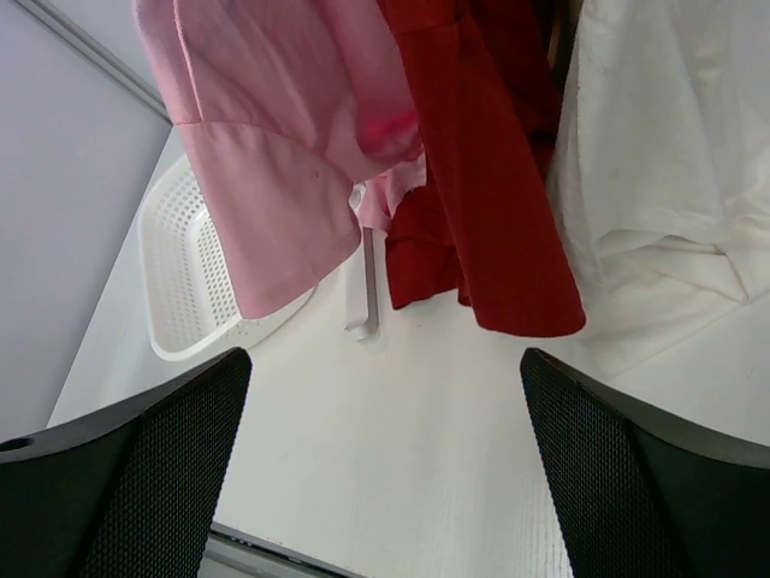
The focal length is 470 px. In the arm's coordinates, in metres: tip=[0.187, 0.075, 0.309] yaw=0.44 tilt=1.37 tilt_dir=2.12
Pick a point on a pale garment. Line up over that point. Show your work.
Pale garment: pixel (674, 145)
Spot straight below the gripper: (567, 451)
Offset right in the image ≈ 0.106 m
Offset up in the image ≈ 0.110 m
Image right, in the arm's axes = (cos(yaw), sin(yaw)) = (cos(0.44), sin(0.44)) = (0.905, 0.426)
Image up, in the arm's axes = (-sin(yaw), cos(yaw)) = (-0.426, 0.905)
Move = offset right × image right + offset up × image up = 0.106 × (0.905, 0.426) + 0.110 × (-0.426, 0.905) = (0.049, 0.145) m
New position = tip + move = (0.187, 0.075) + (0.049, 0.145) = (0.236, 0.220) m
Length of the move = √(0.049² + 0.145²) = 0.153 m
Lined up to begin with (within 0.02 m)? 0.153 ≥ 0.02, so no
